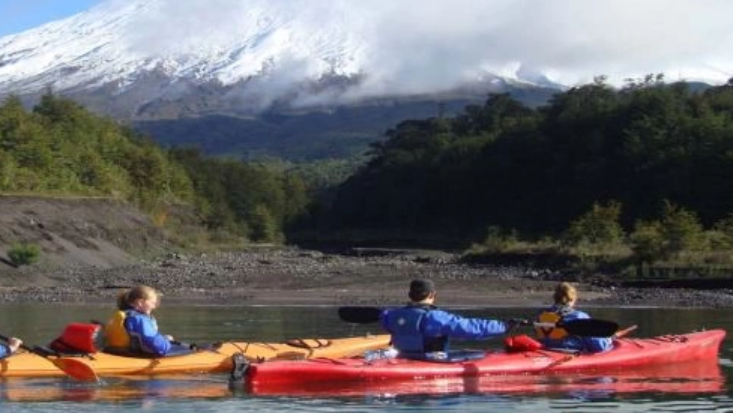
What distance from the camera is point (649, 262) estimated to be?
54.5m

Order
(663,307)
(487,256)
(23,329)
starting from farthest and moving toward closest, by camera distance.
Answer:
(487,256) → (663,307) → (23,329)

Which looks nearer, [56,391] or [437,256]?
[56,391]

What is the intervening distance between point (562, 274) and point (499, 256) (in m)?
14.8

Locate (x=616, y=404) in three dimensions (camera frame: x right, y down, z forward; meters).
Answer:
(2.87, 2.28, 16.19)

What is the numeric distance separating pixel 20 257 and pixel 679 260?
26918 mm

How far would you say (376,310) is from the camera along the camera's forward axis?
2063 centimetres

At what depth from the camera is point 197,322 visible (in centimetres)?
3121

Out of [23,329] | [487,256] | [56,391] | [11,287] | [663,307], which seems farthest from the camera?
[487,256]

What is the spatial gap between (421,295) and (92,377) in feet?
14.8

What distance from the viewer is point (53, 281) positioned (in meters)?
50.2

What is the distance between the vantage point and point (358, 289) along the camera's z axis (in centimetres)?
4852

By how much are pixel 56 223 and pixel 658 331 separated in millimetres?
42991

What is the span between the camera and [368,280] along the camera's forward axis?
173 feet

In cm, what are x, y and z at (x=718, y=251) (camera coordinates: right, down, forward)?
(1355, 173, 5450)

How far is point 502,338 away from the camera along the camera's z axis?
26126 millimetres

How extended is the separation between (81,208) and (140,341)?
56.3m

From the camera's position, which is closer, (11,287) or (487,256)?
(11,287)

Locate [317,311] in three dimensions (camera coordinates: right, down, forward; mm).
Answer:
(-1336, 2867, 37472)

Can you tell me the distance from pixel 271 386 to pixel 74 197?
58211 millimetres

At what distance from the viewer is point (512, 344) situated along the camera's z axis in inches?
765

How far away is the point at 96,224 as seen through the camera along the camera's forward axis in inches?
2797
